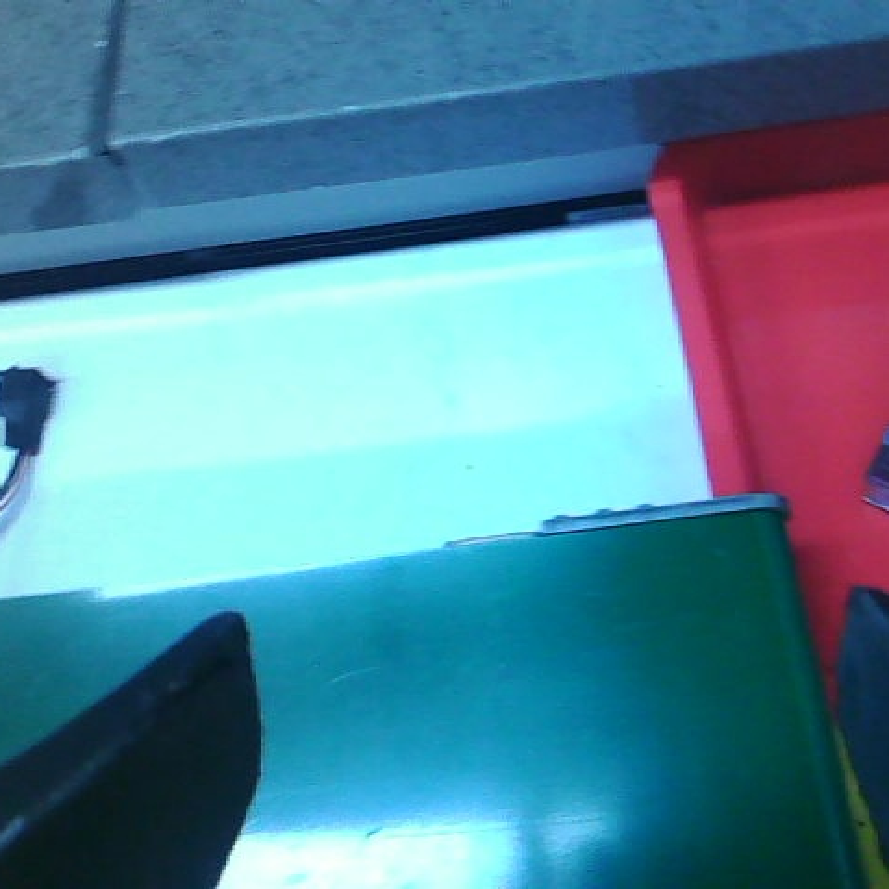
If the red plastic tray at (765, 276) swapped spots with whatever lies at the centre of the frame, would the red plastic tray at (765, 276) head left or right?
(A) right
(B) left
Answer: B
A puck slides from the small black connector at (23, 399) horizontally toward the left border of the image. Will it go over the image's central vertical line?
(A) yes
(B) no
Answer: B
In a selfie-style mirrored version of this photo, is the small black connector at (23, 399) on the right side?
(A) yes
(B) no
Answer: A
